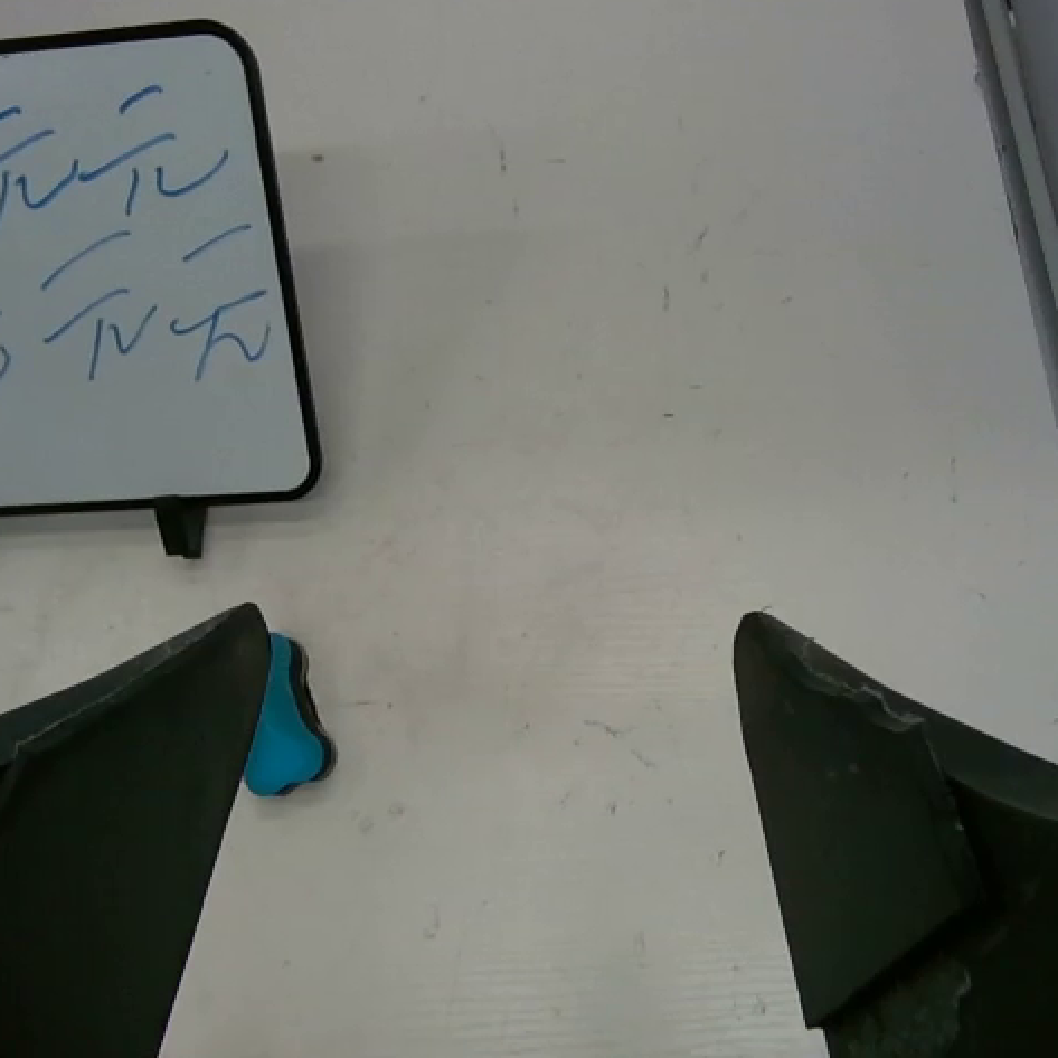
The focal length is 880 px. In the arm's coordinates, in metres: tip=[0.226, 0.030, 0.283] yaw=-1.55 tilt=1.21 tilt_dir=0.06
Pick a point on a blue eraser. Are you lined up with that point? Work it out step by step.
Blue eraser: pixel (294, 754)
Spot straight below the gripper: (584, 757)
Error right in the image ≈ -0.131 m
Error up in the image ≈ 0.000 m
Image right, in the arm's axes = (cos(yaw), sin(yaw)) = (cos(-1.55), sin(-1.55)) = (0.021, -1.000)
Image up, in the arm's axes = (-sin(yaw), cos(yaw)) = (1.000, 0.021)
Move = error right × image right + error up × image up = -0.131 × (0.021, -1.000) + 0.000 × (1.000, 0.021) = (-0.003, 0.131) m
Target = tip + move = (0.226, 0.030) + (-0.003, 0.131) = (0.223, 0.161) m
Distance to move = √((-0.003)² + 0.131²) = 0.131 m
Lined up (within 0.02 m)? 0.131 ≥ 0.02, so no
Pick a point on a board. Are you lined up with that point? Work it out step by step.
Board: pixel (59, 325)
Spot straight below the gripper: (584, 757)
Error right in the image ≈ -0.238 m
Error up in the image ≈ 0.189 m
Image right, in the arm's axes = (cos(yaw), sin(yaw)) = (cos(-1.55), sin(-1.55)) = (0.021, -1.000)
Image up, in the arm's axes = (-sin(yaw), cos(yaw)) = (1.000, 0.021)
Move = error right × image right + error up × image up = -0.238 × (0.021, -1.000) + 0.189 × (1.000, 0.021) = (0.184, 0.242) m
Target = tip + move = (0.226, 0.030) + (0.184, 0.242) = (0.410, 0.272) m
Distance to move = √(0.184² + 0.242²) = 0.304 m
Lined up (within 0.02 m)? 0.304 ≥ 0.02, so no
